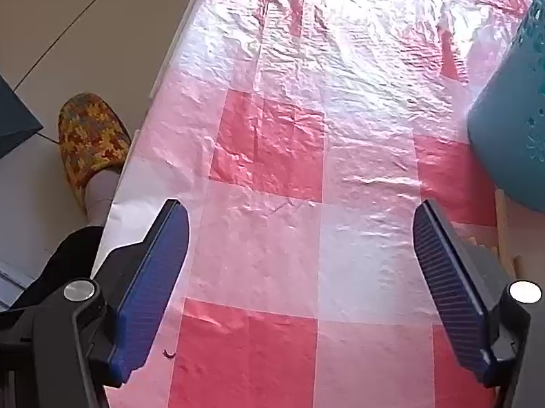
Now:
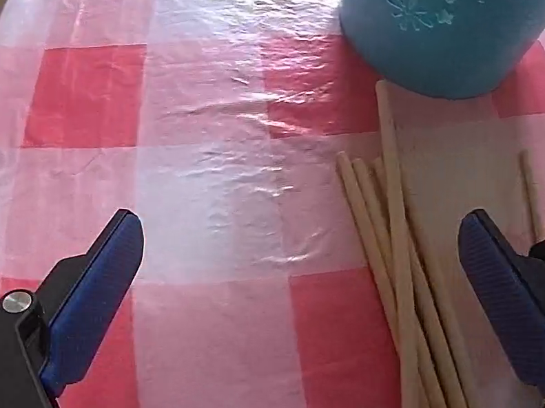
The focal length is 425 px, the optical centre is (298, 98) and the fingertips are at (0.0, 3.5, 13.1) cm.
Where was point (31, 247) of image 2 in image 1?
[222, 276]
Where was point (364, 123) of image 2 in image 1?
[485, 219]
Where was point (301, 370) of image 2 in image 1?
[435, 396]
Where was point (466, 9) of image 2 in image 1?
out of view
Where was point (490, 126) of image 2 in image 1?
out of view
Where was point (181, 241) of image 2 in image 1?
[358, 288]
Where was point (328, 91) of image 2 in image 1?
[462, 189]
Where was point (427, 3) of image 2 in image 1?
out of view
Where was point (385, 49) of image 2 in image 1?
[507, 166]
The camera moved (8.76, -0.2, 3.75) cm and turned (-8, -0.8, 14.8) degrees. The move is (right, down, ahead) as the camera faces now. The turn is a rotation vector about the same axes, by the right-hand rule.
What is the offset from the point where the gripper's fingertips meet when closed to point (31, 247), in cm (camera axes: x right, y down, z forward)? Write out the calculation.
In image 1: (222, 276)
Lens distortion: too large to triangulate
Depth by eye: about 12.9 cm
Right of the camera: about -10.0 cm
Down from the camera: about 5.6 cm
Offset = (right, down, depth) - fingertips = (-10.0, 5.6, 12.9) - (0.0, 3.5, 13.1) = (-10.0, 2.1, -0.2) cm
If I closed now, would that point be between the fingertips? no
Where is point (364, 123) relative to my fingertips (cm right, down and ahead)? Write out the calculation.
In image 1: (485, 219)
Lens distortion: too large to triangulate
Depth by eye: about 17.9 cm
Right of the camera = (x - centre x) * depth / focal length = (364 - 298) * 17.9 / 425 = 2.8 cm
Down from the camera = (y - centre y) * depth / focal length = (123 - 98) * 17.9 / 425 = 1.1 cm
Offset = (right, down, depth) - fingertips = (2.8, 1.1, 17.9) - (0.0, 3.5, 13.1) = (2.8, -2.4, 4.8) cm
If I closed now, would that point be between the fingertips? no
